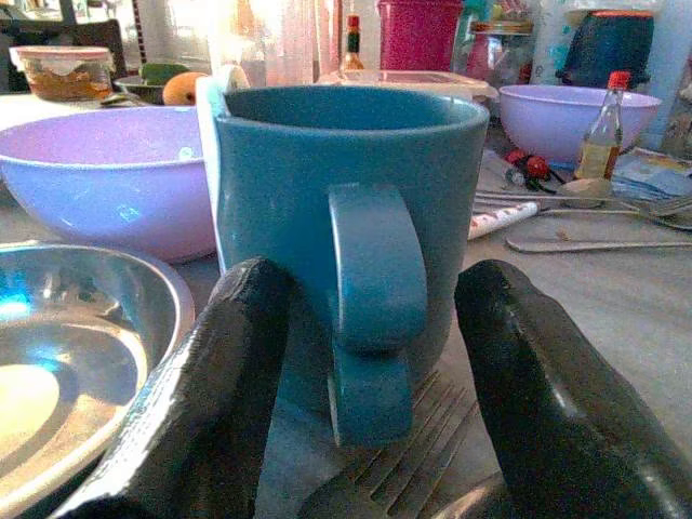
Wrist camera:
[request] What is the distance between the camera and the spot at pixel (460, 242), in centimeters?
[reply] Maybe 11.3cm.
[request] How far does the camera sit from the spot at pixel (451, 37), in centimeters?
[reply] 62.8cm, roughly.
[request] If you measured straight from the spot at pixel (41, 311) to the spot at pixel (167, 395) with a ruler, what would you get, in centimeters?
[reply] 14.9cm or so.
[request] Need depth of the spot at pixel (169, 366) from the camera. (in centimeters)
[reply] 6.1cm, roughly.
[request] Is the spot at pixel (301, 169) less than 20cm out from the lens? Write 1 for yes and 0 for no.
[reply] 1
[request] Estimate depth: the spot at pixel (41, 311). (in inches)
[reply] Its depth is about 6.8in.
